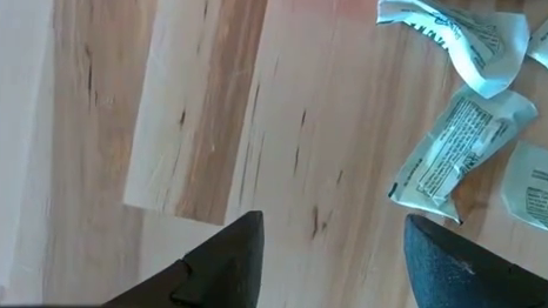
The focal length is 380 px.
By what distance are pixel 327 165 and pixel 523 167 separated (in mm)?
77

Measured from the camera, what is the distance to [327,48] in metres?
0.15

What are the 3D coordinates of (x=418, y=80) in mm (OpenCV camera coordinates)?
(57, -29, 146)

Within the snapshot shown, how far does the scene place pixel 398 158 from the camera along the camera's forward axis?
0.486 feet

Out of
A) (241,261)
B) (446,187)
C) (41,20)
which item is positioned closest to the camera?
(241,261)

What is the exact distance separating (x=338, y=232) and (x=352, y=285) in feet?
0.07

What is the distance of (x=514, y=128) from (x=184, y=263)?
0.436 feet

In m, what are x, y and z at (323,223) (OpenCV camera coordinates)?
(0.020, 0.028, 0.153)

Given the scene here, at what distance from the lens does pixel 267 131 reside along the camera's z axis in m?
0.15

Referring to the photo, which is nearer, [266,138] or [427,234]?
[427,234]

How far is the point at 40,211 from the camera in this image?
0.17 metres

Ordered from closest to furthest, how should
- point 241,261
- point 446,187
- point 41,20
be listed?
1. point 241,261
2. point 446,187
3. point 41,20

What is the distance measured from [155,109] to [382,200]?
0.10m

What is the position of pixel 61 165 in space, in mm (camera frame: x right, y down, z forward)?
(-89, 5, 167)

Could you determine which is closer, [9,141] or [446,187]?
[446,187]

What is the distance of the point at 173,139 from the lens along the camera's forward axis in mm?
160

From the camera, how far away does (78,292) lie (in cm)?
16.8

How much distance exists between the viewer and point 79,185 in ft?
0.55

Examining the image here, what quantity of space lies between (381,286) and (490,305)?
0.298 ft

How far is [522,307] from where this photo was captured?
0.06 metres

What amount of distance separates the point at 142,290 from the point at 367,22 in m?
0.13

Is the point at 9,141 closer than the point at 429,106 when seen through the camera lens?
No

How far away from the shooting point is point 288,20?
15.2 centimetres
